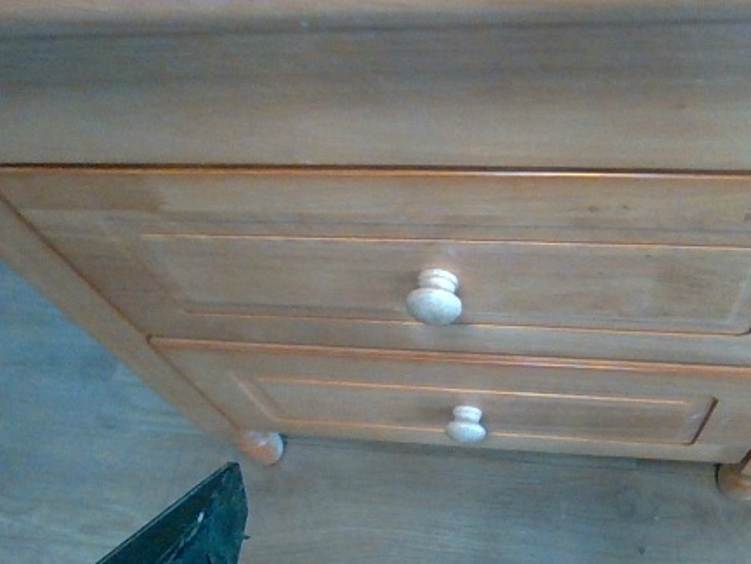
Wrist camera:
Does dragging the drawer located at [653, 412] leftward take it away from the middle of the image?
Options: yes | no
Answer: no
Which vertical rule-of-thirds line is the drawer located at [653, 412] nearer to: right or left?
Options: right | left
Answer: right
